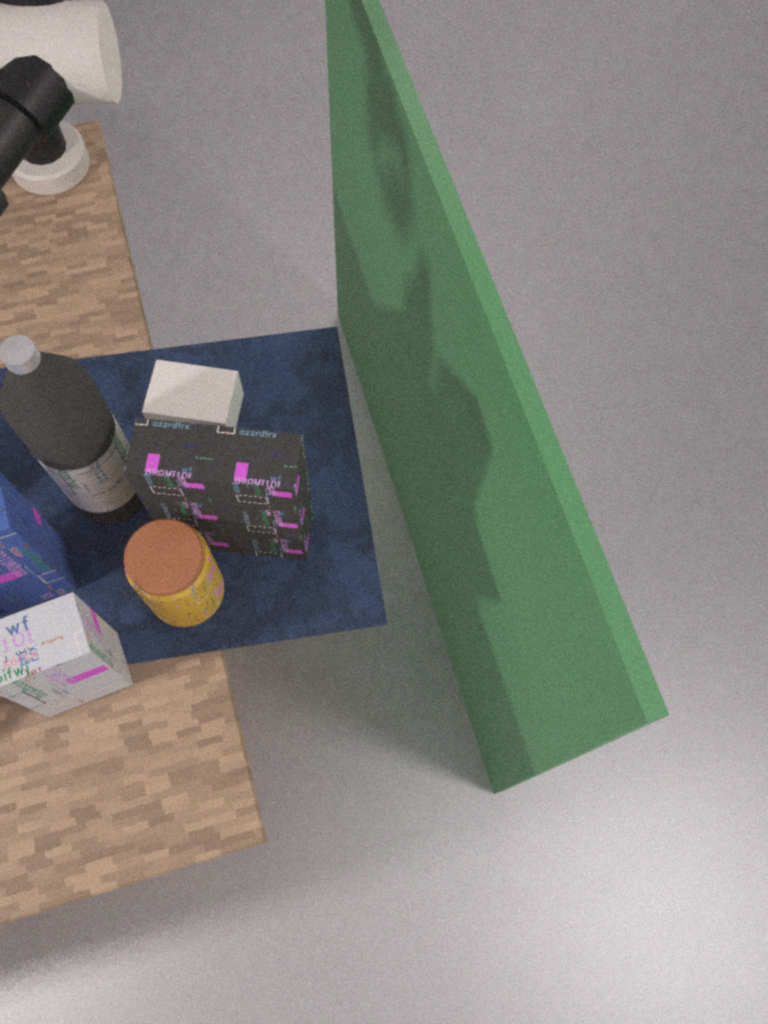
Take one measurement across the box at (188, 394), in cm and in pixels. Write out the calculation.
Actual size: about 10.9 cm
Edges: (148, 388), (241, 402)
Apparent size = sqrt((241 - 148)^2 + (402 - 388)^2) = 94 px
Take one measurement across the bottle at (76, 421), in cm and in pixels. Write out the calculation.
Actual size: about 8.5 cm
Edges: (35, 455), (103, 400)
Apparent size = sqrt((103 - 35)^2 + (455 - 400)^2) = 87 px
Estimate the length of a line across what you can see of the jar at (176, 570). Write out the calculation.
Actual size: about 8.3 cm
Edges: (136, 591), (211, 554)
Apparent size = sqrt((211 - 136)^2 + (591 - 554)^2) = 84 px
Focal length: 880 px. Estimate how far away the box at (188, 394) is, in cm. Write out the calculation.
Depth = focal length * actual size / apparent size = 880 * 10.9 / 94 = 102.0 cm
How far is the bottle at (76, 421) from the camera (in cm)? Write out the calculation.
Depth = focal length * actual size / apparent size = 880 * 8.5 / 87 = 86.0 cm
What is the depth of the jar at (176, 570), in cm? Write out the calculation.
Depth = focal length * actual size / apparent size = 880 * 8.3 / 84 = 87.0 cm
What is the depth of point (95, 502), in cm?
96.4
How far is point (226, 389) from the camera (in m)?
1.033
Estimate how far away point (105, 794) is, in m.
0.921
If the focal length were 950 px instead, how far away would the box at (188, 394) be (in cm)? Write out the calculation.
Depth = focal length * actual size / apparent size = 950 * 10.9 / 94 = 110.2 cm
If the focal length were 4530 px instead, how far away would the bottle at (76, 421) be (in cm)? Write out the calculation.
Depth = focal length * actual size / apparent size = 4530 * 8.5 / 87 = 442.6 cm
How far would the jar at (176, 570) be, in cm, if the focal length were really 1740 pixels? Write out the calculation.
Depth = focal length * actual size / apparent size = 1740 * 8.3 / 84 = 171.9 cm
